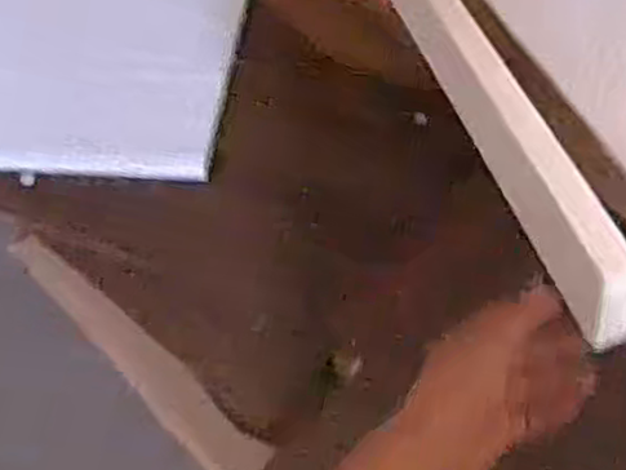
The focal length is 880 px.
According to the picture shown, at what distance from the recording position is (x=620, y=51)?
45.1 centimetres

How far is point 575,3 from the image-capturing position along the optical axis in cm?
47.5

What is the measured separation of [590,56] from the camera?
1.532 feet

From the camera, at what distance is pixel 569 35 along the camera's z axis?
0.477 meters

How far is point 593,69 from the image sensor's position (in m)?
0.465

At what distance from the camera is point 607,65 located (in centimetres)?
45.8
